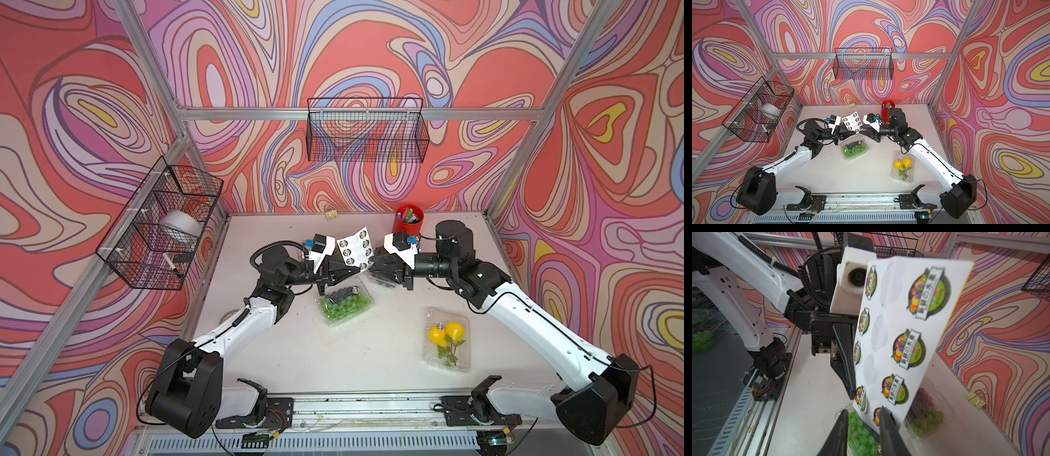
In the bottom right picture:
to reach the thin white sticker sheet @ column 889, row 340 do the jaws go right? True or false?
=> true
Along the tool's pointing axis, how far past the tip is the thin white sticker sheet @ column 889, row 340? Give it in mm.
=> 10 mm
